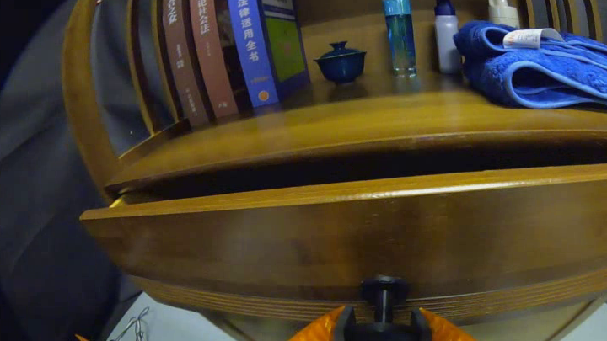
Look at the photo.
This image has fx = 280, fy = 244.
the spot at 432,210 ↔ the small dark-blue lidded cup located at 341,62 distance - 33.0 centimeters
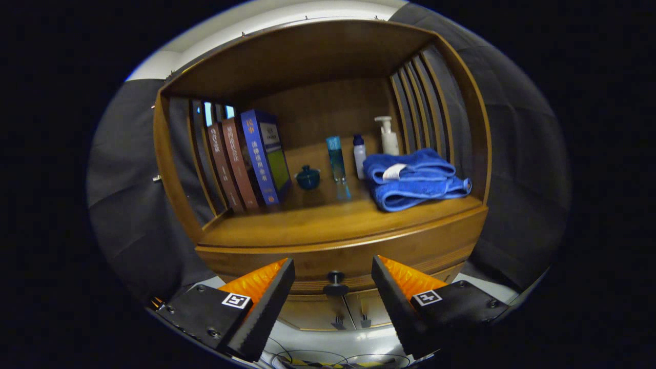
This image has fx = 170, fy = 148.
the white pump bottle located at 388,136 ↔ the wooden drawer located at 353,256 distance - 39.2 centimeters
